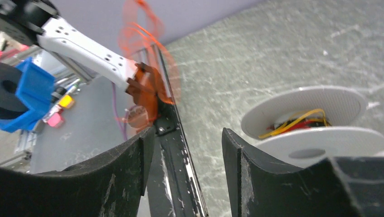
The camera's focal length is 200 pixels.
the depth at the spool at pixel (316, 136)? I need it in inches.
It's 9.9 in away.
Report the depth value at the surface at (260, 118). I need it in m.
It's 0.338 m away.
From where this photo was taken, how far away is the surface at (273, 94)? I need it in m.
Somewhere near 0.507 m.
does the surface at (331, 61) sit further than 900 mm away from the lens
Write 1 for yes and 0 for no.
0
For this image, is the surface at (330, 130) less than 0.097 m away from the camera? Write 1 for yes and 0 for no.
0
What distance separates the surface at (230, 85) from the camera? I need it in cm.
Maybe 56.1 cm.
